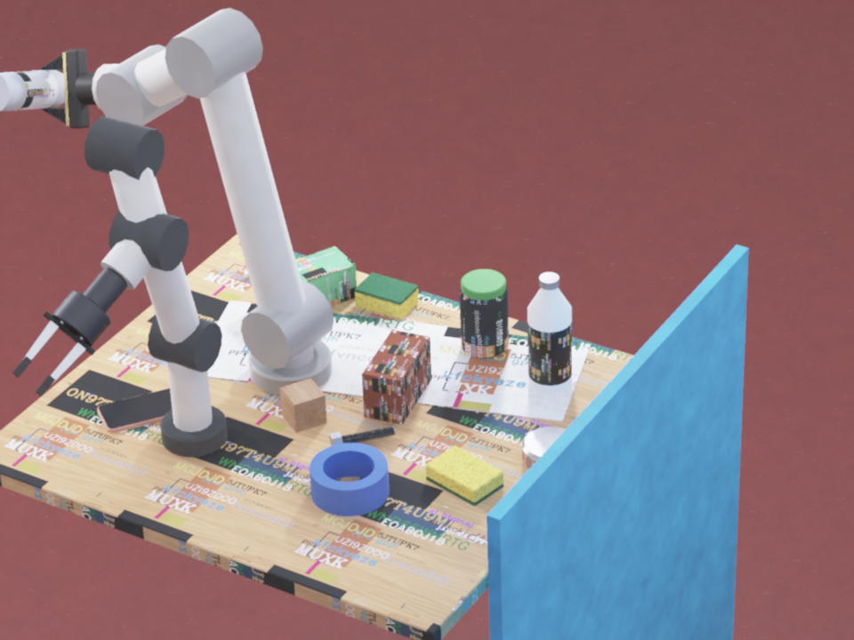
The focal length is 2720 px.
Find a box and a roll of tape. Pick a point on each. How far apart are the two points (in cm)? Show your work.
Box: pixel (397, 377), depth ≈ 410.8 cm
Roll of tape: pixel (349, 492), depth ≈ 394.2 cm
Gap across the image ≈ 17.7 cm
Depth gap = 410.8 − 394.2 = 16.6 cm
Distance = √(gap across the image² + depth gap²) = √(17.7² + 16.6²) = 24.3 cm
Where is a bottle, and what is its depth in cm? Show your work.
Pixel: (31, 90)
Edge pixels: (30, 71), (33, 109)
Apparent span = √((33 − 30)² + (109 − 71)²) = 38 px
True span ≈ 5.8 cm
Depth = focal length × true span ÷ apparent span = 2720 × 5.8 ÷ 38 = 415.2 cm
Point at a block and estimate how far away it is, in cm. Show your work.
Pixel: (303, 405)
Edge pixels: (296, 382), (310, 427)
Apparent span = √((310 − 296)² + (427 − 382)²) = 47 px
True span ≈ 7.2 cm
Depth = focal length × true span ÷ apparent span = 2720 × 7.2 ÷ 47 = 416.7 cm
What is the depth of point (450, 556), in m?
3.88
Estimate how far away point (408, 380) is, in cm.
413.6
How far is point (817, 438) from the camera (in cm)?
542.5
